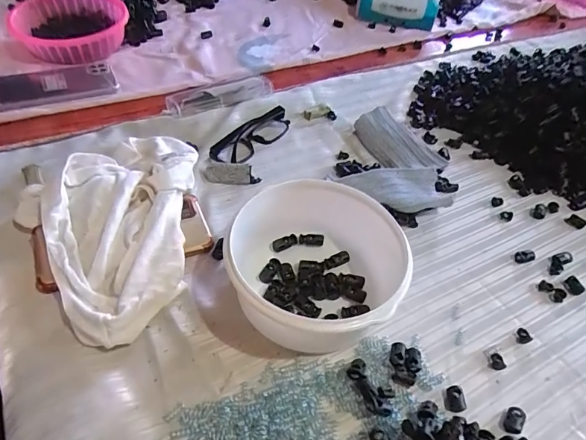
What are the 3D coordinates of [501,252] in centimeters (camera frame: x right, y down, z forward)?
(23.8, 3.7, 48.5)

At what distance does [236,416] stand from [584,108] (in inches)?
23.10

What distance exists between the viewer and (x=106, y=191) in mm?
452

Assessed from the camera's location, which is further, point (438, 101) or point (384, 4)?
point (384, 4)

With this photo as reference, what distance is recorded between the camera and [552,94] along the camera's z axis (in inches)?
23.75

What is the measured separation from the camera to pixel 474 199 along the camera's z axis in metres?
0.542

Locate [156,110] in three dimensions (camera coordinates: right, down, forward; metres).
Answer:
(-0.215, -0.173, 0.670)

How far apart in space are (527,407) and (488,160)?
1.148 feet

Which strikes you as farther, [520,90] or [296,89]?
[296,89]

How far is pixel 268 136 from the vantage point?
24.41 inches

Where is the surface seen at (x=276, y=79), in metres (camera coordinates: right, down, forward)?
(-0.029, -0.245, 0.740)

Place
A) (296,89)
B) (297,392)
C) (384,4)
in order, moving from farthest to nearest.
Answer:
(384,4) > (296,89) > (297,392)

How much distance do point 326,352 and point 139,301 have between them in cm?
17.1

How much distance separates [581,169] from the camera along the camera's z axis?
21.97 inches

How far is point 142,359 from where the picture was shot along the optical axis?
373 millimetres

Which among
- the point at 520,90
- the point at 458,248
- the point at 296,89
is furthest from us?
the point at 296,89

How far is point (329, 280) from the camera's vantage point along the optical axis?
1.410 ft

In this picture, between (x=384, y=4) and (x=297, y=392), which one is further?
(x=384, y=4)

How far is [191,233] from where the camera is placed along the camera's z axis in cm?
45.9

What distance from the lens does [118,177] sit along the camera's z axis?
0.473m

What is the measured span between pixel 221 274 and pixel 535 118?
493 mm

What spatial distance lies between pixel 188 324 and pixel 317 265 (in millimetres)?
141

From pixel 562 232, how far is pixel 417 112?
0.272 meters
